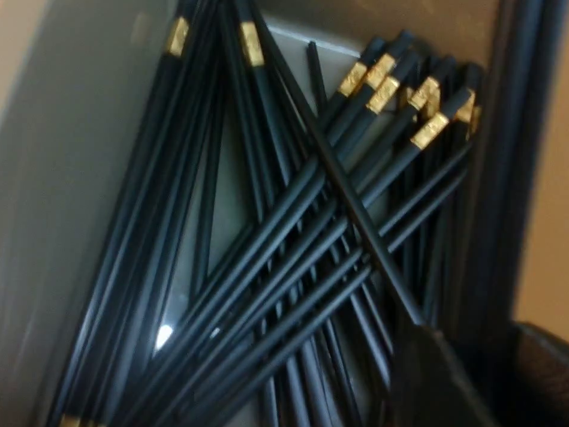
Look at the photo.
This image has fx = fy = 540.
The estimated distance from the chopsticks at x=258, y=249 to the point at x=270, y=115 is 6.0 centimetres.
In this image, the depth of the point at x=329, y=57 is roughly 27.8 centimetres.
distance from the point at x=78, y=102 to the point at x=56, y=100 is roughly 1.4 centimetres
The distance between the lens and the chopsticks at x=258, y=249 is 22.6 centimetres.
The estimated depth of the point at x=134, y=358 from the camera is 21.0 centimetres.
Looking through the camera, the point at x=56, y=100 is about 17.5 centimetres away.
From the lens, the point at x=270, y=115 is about 23.9 centimetres away.
